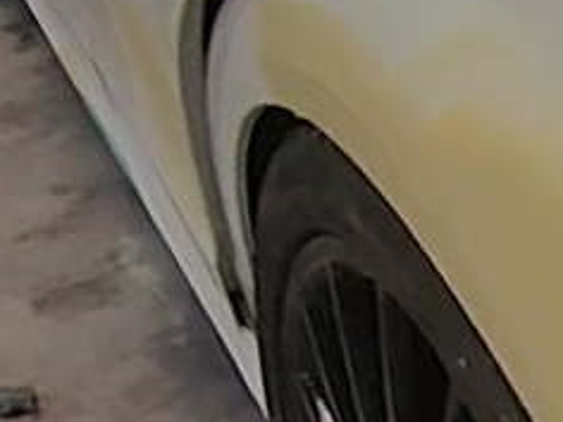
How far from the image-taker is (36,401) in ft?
5.31

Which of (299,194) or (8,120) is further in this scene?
(8,120)

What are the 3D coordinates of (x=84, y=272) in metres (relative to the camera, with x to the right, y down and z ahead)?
(-0.258, 0.082, 1.837)

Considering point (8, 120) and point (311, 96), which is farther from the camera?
point (8, 120)

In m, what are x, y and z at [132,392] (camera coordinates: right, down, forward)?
(-0.178, 0.217, 1.667)

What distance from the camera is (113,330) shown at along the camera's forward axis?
177.5 cm

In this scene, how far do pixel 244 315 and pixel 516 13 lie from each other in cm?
63.0

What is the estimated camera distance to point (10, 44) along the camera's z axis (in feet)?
8.82

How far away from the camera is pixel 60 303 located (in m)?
1.83

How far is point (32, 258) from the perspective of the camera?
1.89m

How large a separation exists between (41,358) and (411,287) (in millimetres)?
1155

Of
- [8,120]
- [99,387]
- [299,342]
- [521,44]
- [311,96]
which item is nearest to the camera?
[521,44]

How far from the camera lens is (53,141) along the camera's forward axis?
2278mm

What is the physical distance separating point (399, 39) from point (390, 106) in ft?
0.10

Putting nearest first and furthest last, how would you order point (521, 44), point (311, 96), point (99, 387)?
point (521, 44)
point (311, 96)
point (99, 387)

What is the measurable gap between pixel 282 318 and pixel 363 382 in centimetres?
9.5

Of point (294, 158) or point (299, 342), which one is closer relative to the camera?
point (294, 158)

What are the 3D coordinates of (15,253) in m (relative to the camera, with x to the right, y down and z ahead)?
(-0.359, 0.058, 1.900)

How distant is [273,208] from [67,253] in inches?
41.64

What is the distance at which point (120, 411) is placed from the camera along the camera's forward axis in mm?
1635

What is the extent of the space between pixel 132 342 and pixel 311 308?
910 mm

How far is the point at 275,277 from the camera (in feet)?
3.01

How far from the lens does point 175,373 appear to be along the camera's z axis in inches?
66.91
